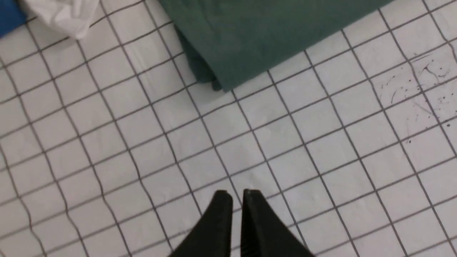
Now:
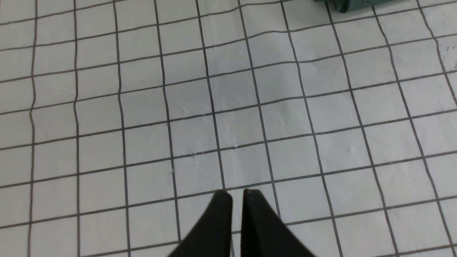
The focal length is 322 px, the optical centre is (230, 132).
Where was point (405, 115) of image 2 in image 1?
[355, 157]
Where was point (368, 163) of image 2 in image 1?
[331, 206]
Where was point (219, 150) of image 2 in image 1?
hidden
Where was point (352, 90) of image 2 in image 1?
[305, 144]
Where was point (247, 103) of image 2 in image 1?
[218, 177]
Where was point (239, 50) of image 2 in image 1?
[197, 130]
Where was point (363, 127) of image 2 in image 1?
[321, 175]
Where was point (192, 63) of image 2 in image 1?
[158, 151]
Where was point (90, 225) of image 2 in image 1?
out of view
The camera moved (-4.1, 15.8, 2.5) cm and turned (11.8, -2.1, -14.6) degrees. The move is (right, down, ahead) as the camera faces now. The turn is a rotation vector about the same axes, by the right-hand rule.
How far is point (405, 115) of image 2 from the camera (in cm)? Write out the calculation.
Match in image 1: (355, 157)
Lens distortion: small
With the camera's turn undone = (355, 157) rotated by (-11.8, 2.1, 14.6) degrees = (355, 261)
Disparity in y = 261 − 115 = 146 px
Pixels from centre = 261 − 132 = 129 px
Depth = (focal length × move down − pixels from centre × move ahead) ÷ disparity = (322 × 15.8 − 129 × 2.5) ÷ 146 = (5087.6 − 322.5) ÷ 146 = 4765.1 ÷ 146 = 32.6 cm
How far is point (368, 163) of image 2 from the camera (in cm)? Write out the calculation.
Match in image 1: (331, 206)
Lens distortion: small
With the camera's turn undone = (331, 206) rotated by (-11.8, 2.1, 14.6) degrees = (320, 309)
Disparity in y = 309 − 163 = 146 px
Pixels from centre = 309 − 132 = 177 px
Depth = (focal length × move down − pixels from centre × move ahead) ÷ disparity = (322 × 15.8 − 177 × 2.5) ÷ 146 = (5087.6 − 442.5) ÷ 146 = 4645.1 ÷ 146 = 31.8 cm
